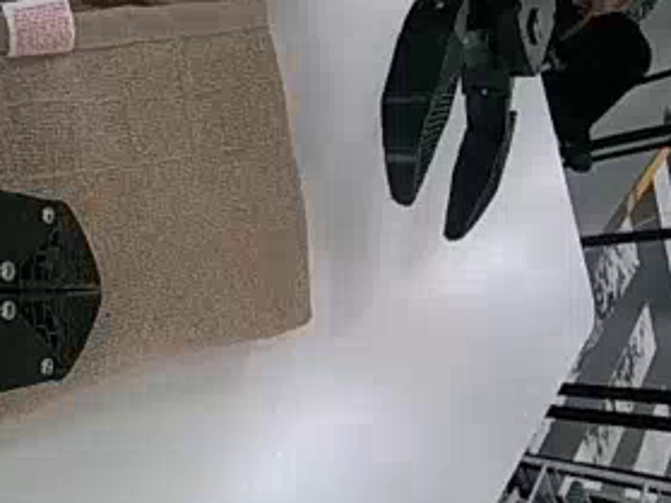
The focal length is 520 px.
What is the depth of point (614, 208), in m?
3.561
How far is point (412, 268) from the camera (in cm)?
45.6
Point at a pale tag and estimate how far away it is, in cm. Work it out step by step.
Location: (39, 27)
Endpoints: (8, 30), (72, 24)
Span in pixels = √((72 - 8)² + (30 - 24)²) = 64 px
Real span ≈ 2.8 cm
Depth = focal length × real span / span in pixels = 520 × 2.8 / 64 = 22.8 cm
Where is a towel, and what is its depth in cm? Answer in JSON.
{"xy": [191, 227], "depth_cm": 27.7}
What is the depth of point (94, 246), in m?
0.247
